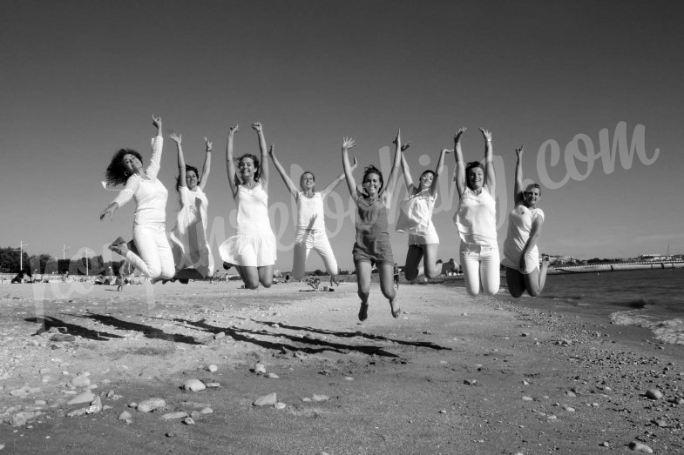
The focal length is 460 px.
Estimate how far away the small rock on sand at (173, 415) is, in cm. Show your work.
Opposite edges: (161, 417), (188, 414)
Actual size ≈ 33.2 cm
Size in pixels = sqrt((188 - 161)^2 + (417 - 414)^2) = 27 px
Distance = focal length * actual size / size in pixels = 460 * 33.2 / 27 = 565.6 cm
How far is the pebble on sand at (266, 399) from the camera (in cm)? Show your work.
Opposite edges: (252, 403), (277, 398)
Actual size ≈ 35.0 cm
Size in pixels = sqrt((277 - 252)^2 + (403 - 398)^2) = 25 px
Distance = focal length * actual size / size in pixels = 460 * 35.0 / 25 = 644.0 cm
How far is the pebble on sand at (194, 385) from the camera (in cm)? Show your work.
Opposite edges: (182, 385), (205, 385)
Actual size ≈ 34.0 cm
Size in pixels = 205 - 182 = 23 px
Distance = focal length * actual size / size in pixels = 460 * 34.0 / 23 = 680.0 cm
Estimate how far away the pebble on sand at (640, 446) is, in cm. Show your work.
Opposite edges: (628, 444), (653, 450)
Actual size ≈ 29.9 cm
Size in pixels = sqrt((653 - 628)^2 + (450 - 444)^2) = 26 px
Distance = focal length * actual size / size in pixels = 460 * 29.9 / 26 = 529.0 cm
